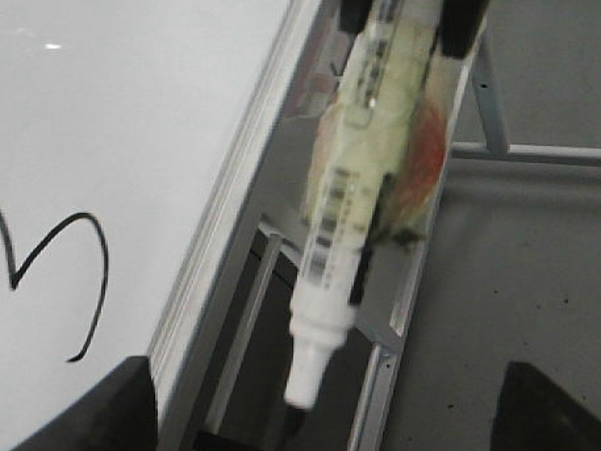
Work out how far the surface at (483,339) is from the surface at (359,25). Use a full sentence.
The surface at (483,339) and the surface at (359,25) are 101.9 cm apart.
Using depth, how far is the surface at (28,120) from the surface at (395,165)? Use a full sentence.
The surface at (28,120) and the surface at (395,165) are 21.7 cm apart.
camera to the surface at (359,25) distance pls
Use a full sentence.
From where the picture was taken, the surface at (359,25) is about 13.3 cm away.
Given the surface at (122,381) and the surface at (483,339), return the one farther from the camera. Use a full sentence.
Of the surface at (122,381) and the surface at (483,339), the more distant from the viewpoint is the surface at (483,339).
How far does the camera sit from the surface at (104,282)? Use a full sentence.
Looking through the camera, the surface at (104,282) is about 30.1 cm away.
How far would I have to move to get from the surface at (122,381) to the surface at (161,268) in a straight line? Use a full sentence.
The estimated distance from the surface at (161,268) to the surface at (122,381) is 21.8 cm.
